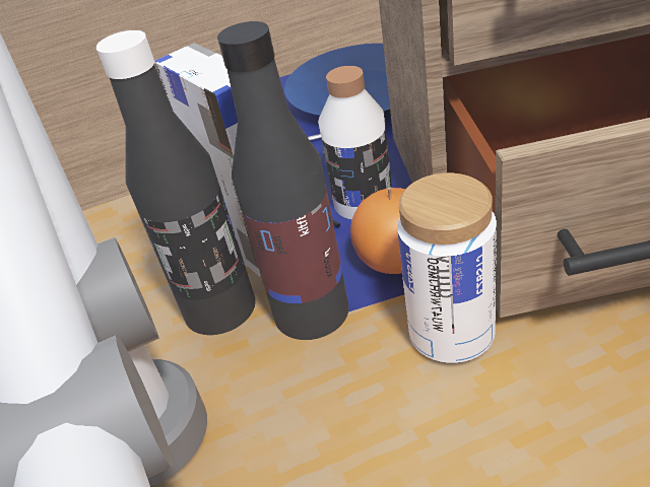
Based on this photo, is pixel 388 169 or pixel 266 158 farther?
pixel 388 169

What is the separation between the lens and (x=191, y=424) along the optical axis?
1.429 feet

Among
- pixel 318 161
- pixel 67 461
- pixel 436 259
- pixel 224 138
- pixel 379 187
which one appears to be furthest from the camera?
pixel 379 187

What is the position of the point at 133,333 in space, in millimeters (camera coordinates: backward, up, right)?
(-372, -49, -105)

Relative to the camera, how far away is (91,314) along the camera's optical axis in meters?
0.359

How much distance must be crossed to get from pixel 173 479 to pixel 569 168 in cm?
31.6

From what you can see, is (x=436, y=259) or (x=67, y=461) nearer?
(x=67, y=461)

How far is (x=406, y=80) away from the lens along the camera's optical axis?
55.3 cm

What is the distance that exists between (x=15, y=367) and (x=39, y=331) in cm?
1.7

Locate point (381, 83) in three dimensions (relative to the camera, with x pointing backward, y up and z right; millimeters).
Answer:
(-789, 187, 66)

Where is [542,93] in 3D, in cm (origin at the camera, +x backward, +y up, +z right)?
(-57.2, 12.7, 18.5)

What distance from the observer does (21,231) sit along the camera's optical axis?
0.931 feet

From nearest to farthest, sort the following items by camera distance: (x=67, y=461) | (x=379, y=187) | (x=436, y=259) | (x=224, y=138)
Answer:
1. (x=67, y=461)
2. (x=436, y=259)
3. (x=224, y=138)
4. (x=379, y=187)

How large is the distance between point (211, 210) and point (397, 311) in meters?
0.162

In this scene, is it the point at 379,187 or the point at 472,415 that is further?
the point at 379,187

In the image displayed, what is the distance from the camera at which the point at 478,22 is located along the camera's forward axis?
44.1 cm

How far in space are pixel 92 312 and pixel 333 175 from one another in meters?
0.282

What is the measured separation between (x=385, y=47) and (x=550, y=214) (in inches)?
10.80

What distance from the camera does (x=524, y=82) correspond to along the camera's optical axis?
1.848ft

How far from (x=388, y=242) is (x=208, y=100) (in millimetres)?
167

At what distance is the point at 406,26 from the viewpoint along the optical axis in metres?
0.506

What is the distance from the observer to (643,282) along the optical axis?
477 mm

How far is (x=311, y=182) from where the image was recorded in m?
0.429
